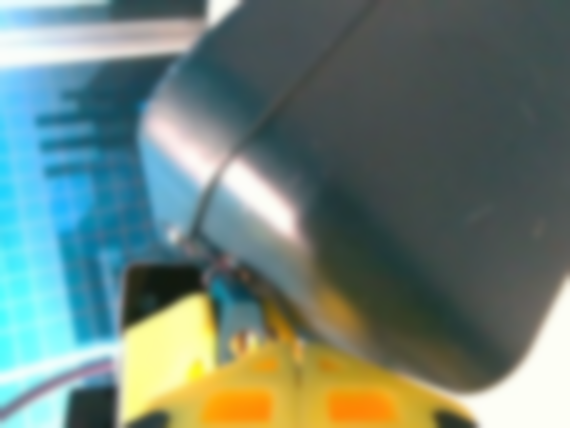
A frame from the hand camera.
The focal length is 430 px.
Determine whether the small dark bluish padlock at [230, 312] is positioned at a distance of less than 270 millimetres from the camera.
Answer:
Yes
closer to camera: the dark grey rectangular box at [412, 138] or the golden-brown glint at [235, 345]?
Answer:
The dark grey rectangular box
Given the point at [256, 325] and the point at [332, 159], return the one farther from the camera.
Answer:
The point at [256, 325]
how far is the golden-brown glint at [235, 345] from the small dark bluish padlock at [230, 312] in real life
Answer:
About 10 millimetres
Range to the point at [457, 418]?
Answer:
About 62 millimetres
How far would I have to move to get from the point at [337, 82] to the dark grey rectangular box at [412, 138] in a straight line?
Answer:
About 16 millimetres
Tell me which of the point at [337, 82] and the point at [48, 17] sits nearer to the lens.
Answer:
The point at [337, 82]
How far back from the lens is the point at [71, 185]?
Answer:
About 682 millimetres
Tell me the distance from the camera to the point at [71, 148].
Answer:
About 692 millimetres
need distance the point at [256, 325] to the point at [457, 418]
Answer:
About 61 millimetres
